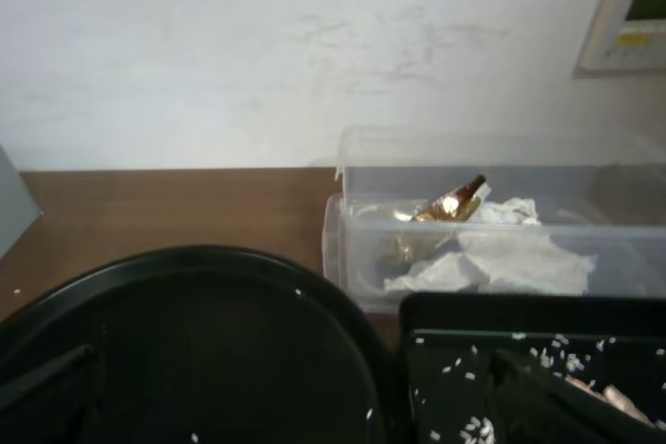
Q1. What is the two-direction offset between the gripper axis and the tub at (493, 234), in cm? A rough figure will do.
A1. In the tool frame, pointing the fingers straight at the tub at (493, 234) calls for a shift of 16 centimeters to the right and 7 centimeters down.

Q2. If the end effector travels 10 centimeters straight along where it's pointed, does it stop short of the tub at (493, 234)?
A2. yes

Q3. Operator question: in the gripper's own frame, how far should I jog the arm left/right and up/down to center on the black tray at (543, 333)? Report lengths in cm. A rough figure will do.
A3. Move 22 centimeters to the right and 16 centimeters down.

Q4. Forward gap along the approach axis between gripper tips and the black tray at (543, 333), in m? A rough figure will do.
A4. Looks like 0.21 meters.

